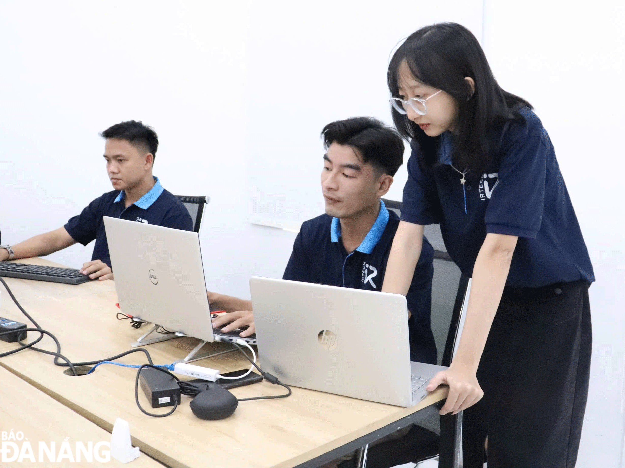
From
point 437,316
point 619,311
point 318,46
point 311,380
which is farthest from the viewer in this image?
point 318,46

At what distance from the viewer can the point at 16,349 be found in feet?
4.57

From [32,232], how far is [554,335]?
8.84 ft

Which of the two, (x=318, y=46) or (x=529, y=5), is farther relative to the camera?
(x=318, y=46)

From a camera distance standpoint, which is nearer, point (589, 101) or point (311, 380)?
point (311, 380)

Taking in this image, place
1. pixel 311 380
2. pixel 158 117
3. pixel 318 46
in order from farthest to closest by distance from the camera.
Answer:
pixel 158 117 > pixel 318 46 > pixel 311 380

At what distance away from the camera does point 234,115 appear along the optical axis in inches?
135

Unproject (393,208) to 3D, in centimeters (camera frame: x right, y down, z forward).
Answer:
(24, -8, 176)

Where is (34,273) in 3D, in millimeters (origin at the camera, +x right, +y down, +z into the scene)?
(-982, 139, 2107)

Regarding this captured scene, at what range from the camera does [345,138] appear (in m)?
1.69

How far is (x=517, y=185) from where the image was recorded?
119 centimetres

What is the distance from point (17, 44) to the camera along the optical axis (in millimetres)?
2975

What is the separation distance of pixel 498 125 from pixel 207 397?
791 mm

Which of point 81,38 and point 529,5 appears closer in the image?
point 529,5

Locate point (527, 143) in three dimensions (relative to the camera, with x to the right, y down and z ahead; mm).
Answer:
(432, -182, 1198)

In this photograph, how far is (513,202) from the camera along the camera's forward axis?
46.4 inches

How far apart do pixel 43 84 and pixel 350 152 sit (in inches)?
82.0

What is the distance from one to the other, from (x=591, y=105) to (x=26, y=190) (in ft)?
8.69

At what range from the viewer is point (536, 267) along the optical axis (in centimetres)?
128

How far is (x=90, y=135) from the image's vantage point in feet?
10.4

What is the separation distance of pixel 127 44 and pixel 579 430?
2880 millimetres

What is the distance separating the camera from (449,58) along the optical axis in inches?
46.0

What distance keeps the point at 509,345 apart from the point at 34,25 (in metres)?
2.77
